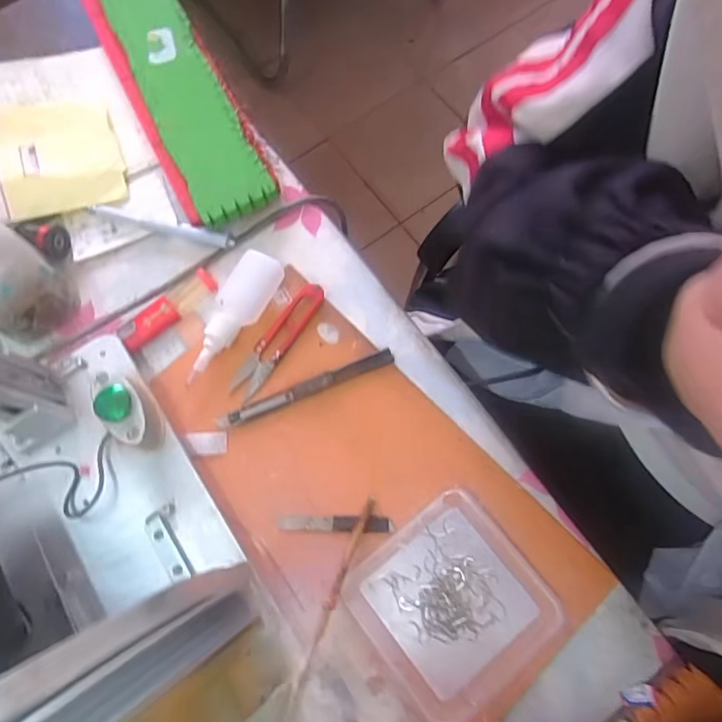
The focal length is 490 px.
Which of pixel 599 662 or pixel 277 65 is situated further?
pixel 277 65

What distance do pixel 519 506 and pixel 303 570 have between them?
15.3 cm

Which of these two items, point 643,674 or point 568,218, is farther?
point 643,674

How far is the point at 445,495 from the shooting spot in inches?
13.44

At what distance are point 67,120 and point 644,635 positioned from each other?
1.948ft

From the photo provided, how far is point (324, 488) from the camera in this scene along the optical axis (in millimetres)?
348

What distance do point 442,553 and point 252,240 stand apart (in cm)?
28.2

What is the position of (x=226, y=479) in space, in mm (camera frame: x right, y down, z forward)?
(-96, 85, 353)

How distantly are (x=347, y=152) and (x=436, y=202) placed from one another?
0.290 metres

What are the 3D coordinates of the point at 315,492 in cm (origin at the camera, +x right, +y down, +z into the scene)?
(-3.2, 9.2, 34.7)

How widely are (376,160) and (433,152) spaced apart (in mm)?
147

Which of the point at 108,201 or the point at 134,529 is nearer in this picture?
the point at 134,529

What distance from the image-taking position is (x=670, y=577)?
0.390 metres

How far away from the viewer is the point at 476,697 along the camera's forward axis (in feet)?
1.014

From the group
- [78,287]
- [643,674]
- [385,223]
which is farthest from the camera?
[385,223]

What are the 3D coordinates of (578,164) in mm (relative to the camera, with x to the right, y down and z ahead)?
(94, -85, 213)

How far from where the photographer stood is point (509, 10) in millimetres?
1348

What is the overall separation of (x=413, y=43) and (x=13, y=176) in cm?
124.6

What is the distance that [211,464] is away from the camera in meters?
0.355

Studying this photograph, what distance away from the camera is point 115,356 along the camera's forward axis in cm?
36.6

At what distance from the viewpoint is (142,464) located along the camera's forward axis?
1.121 feet

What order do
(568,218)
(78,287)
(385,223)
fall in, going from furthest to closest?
(385,223)
(78,287)
(568,218)

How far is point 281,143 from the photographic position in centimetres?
129.0
